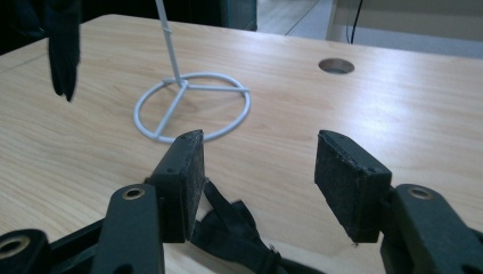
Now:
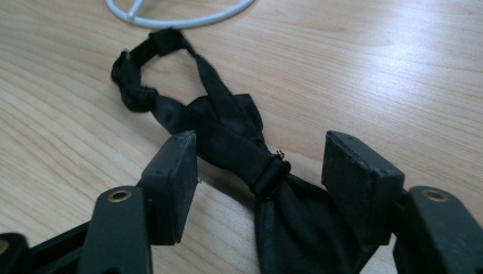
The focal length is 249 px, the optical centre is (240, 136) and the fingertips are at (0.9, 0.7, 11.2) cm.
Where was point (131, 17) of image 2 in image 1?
[156, 137]
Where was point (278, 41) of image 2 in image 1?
[266, 151]
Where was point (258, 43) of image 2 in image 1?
[251, 154]
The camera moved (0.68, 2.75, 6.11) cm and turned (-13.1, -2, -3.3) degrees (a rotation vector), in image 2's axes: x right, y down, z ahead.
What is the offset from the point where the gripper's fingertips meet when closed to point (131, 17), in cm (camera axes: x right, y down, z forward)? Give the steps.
In image 1: (156, 137)
Lens distortion: small
Corrected for the turn = (156, 137) rotated by (13.1, 2, 3.3) degrees = (165, 75)
Disparity in y = 75 - 17 = 58 px
Pixels from centre = 75 - 136 = -61 px
Depth = (focal length * move down - pixels from centre * move ahead) / disparity = (249 * 2.75 - (-61) * 6.11) / 58 = (684.75 - (-372.71)) / 58 = 1057.46 / 58 = 18.2 cm
Right of the camera = (x - centre x) * depth / focal length = (131 - 240) * 18.2 / 249 = -8.0 cm
Down from the camera = (y - centre y) * depth / focal length = (17 - 136) * 18.2 / 249 = -8.7 cm
Offset = (right, down, depth) - fingertips = (-8.0, -8.7, 18.2) - (0.9, 0.7, 11.2) = (-8.9, -9.4, 7.0) cm
If I closed now, would that point be between the fingertips? no
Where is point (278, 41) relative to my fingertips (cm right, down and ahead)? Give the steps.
In image 1: (266, 151)
Lens distortion: small
Corrected for the turn = (266, 151) rotated by (13.1, 2, 3.3) degrees = (276, 95)
Disparity in y = 95 - 41 = 54 px
Pixels from centre = 95 - 136 = -41 px
Depth = (focal length * move down - pixels from centre * move ahead) / disparity = (249 * 2.75 - (-41) * 6.11) / 54 = (684.75 - (-250.51)) / 54 = 935.26 / 54 = 17.3 cm
Right of the camera = (x - centre x) * depth / focal length = (278 - 240) * 17.3 / 249 = 2.6 cm
Down from the camera = (y - centre y) * depth / focal length = (41 - 136) * 17.3 / 249 = -6.6 cm
Offset = (right, down, depth) - fingertips = (2.6, -6.6, 17.3) - (0.9, 0.7, 11.2) = (1.7, -7.3, 6.1) cm
If I closed now, would that point be between the fingertips? no
